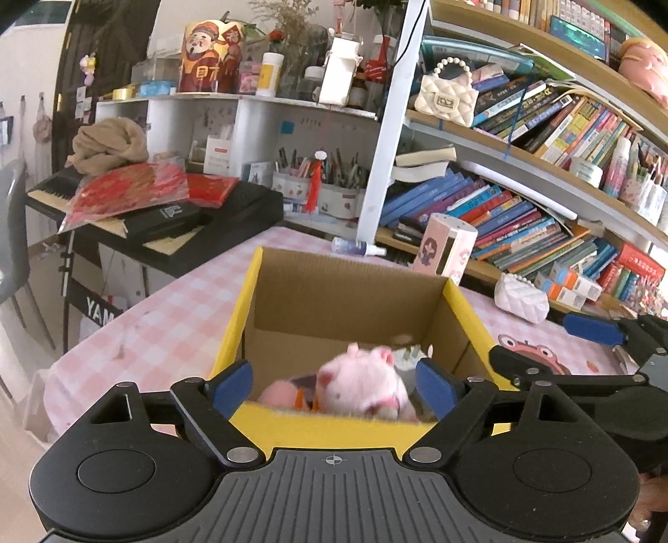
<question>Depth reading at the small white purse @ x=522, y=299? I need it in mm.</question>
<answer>552 mm.</answer>
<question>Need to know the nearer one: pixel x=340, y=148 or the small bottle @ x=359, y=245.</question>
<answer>The small bottle @ x=359, y=245.</answer>
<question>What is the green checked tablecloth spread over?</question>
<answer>It's pink and white, over a table.</answer>
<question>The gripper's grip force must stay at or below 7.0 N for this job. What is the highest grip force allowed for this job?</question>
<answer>7.0 N</answer>
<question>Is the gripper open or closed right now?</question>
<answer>It is open.</answer>
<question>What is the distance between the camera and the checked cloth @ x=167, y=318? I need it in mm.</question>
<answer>369 mm.</answer>
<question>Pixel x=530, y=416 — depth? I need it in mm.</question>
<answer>67 mm.</answer>
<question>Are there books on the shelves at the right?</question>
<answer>Yes, the shelves on the right hold many books.</answer>
